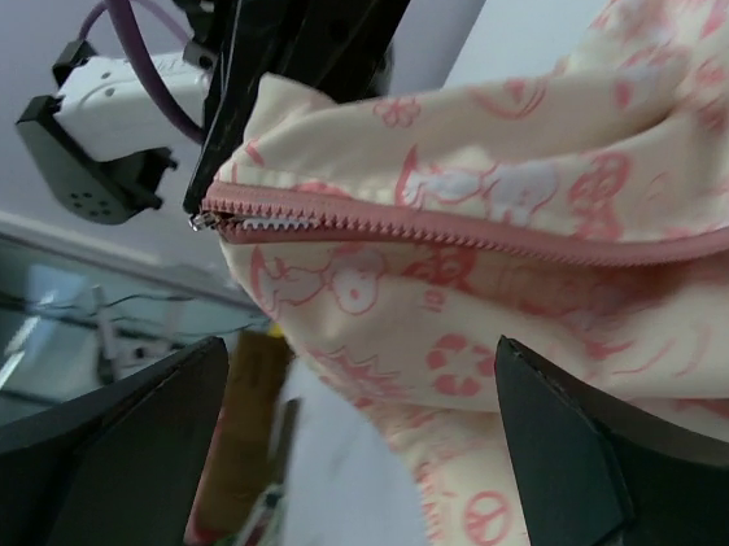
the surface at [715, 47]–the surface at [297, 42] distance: 8 in
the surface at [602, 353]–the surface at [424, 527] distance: 12 in
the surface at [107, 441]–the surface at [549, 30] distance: 22 in
